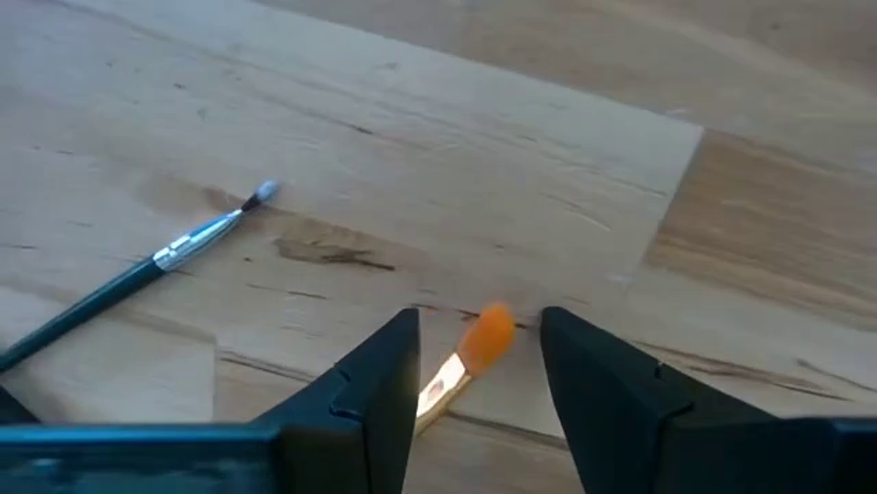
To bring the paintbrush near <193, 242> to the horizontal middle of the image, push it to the right.
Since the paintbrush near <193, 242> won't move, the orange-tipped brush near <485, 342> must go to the left in the image to meet it.
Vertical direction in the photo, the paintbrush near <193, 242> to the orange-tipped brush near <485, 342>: down.
